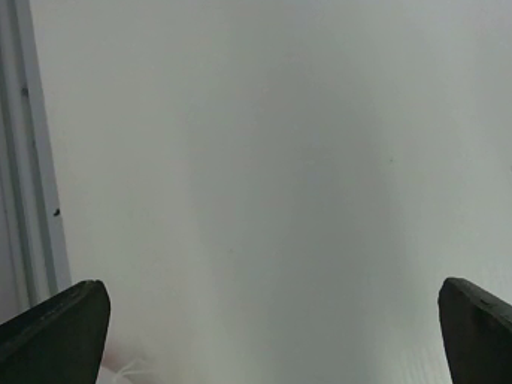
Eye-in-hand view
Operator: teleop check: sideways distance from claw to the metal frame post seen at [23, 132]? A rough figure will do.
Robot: 221 millimetres left
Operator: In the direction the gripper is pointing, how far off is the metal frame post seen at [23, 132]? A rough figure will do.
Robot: About 309 millimetres
